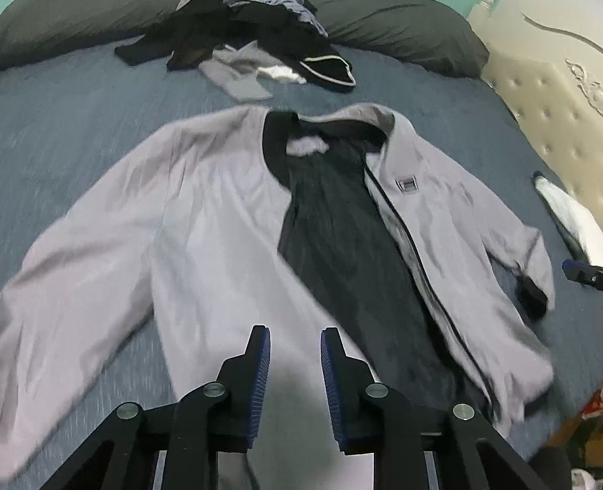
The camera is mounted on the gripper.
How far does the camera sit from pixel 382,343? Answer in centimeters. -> 32.9cm or so.
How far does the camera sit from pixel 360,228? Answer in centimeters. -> 38.1cm or so.
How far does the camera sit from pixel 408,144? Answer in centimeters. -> 45.4cm or so.
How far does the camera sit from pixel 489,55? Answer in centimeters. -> 85.7cm or so.
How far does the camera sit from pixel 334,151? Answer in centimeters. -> 44.7cm or so.
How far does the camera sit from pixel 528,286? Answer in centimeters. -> 42.4cm or so.
